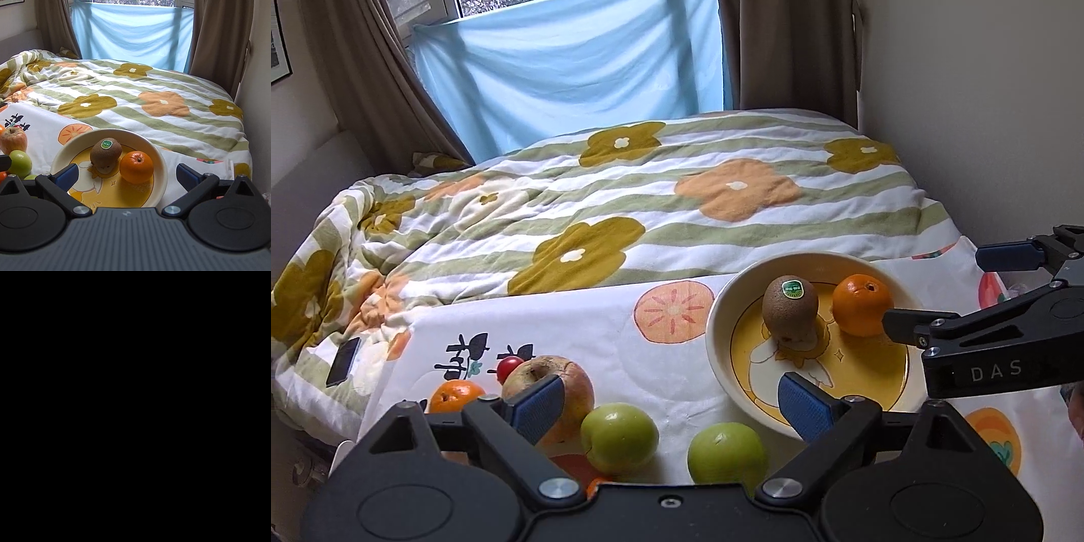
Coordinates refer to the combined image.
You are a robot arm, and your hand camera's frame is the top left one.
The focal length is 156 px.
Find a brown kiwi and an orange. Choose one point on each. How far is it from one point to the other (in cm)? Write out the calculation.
Brown kiwi: pixel (105, 152), depth ≈ 26.7 cm
Orange: pixel (136, 167), depth ≈ 23.8 cm
Gap across the image ≈ 5.5 cm
Depth gap = 26.7 − 23.8 = 2.9 cm
Distance = √(gap across the image² + depth gap²) = √(5.5² + 2.9²) = 6.2 cm
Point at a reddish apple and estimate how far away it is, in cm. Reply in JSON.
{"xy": [12, 140], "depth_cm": 25.7}
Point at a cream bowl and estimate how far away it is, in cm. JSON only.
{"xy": [162, 164], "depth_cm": 25.7}
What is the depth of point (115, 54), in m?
1.514
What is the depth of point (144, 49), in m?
1.397
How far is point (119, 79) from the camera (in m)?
1.030
